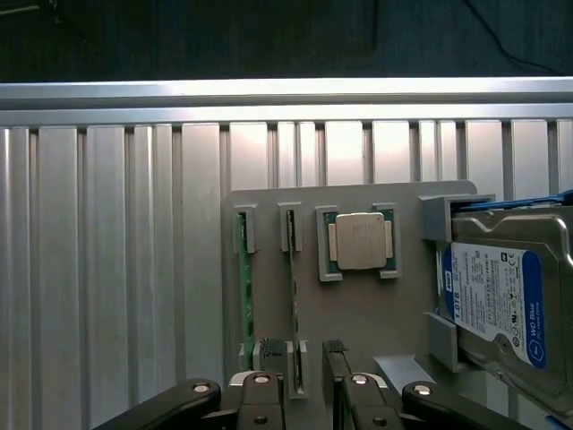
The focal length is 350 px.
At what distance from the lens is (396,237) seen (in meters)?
0.275

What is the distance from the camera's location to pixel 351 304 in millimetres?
285

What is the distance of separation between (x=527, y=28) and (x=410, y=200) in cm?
131.6

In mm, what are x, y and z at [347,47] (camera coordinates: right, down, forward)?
(204, -566, 1153)

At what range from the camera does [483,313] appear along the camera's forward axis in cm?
22.0

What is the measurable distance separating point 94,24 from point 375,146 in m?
1.212

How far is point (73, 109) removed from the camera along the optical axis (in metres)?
0.291

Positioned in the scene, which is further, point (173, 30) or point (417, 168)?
point (173, 30)

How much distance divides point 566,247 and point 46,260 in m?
0.349

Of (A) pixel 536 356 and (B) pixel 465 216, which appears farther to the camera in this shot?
(B) pixel 465 216

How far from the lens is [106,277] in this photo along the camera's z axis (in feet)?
0.943

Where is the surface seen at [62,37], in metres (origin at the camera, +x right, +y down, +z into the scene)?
(-0.714, -0.581, 1.113)

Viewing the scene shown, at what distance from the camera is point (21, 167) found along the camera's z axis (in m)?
0.290

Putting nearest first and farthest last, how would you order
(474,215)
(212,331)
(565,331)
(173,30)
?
(565,331) < (474,215) < (212,331) < (173,30)

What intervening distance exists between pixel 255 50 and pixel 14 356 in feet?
3.561

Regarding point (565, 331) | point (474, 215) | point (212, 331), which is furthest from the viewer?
point (212, 331)

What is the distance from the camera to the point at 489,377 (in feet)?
0.960

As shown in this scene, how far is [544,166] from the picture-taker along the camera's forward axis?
29.9cm

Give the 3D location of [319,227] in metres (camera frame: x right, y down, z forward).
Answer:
(0.026, 0.006, 0.276)

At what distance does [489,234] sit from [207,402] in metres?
0.188

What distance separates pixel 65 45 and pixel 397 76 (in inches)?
42.42

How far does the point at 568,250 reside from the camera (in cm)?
15.4
